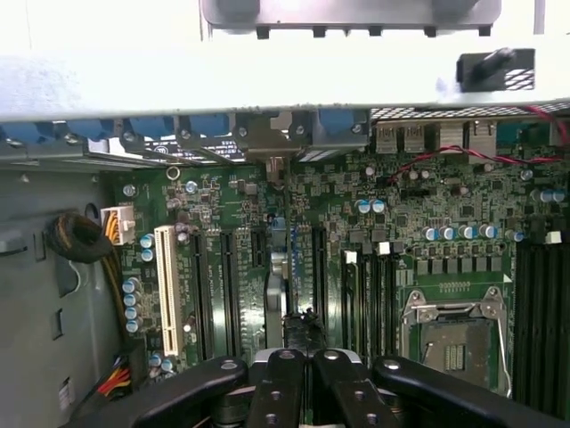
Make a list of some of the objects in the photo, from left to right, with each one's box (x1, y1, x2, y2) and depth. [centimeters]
- black cable bundle: [45, 212, 113, 264]; 17.9 cm
- white power connector: [101, 205, 135, 246]; 21.8 cm
- green motherboard: [109, 147, 568, 396]; 24.1 cm
- blue capacitor: [121, 277, 140, 293]; 23.3 cm
- blue capacitor: [125, 307, 138, 320]; 23.4 cm
- blue capacitor: [140, 234, 154, 249]; 23.1 cm
- blue capacitor: [141, 249, 154, 262]; 23.2 cm
- blue capacitor: [149, 353, 162, 367]; 23.9 cm
- white expansion slot: [154, 226, 183, 356]; 22.5 cm
- black memory slot: [190, 233, 214, 360]; 24.1 cm
- black memory slot: [220, 231, 242, 357]; 23.8 cm
- black memory slot: [250, 228, 267, 268]; 23.5 cm
- black memory slot: [312, 226, 329, 332]; 23.7 cm
- blue capacitor: [356, 200, 371, 214]; 23.1 cm
- black memory slot: [370, 256, 383, 361]; 24.3 cm
- blue capacitor: [371, 200, 386, 214]; 23.0 cm
- black memory slot: [382, 256, 399, 355]; 24.7 cm
- blue capacitor: [479, 224, 497, 239]; 23.4 cm
- black memory slot: [528, 248, 549, 409]; 24.4 cm
- blue capacitor: [552, 189, 566, 203]; 23.5 cm

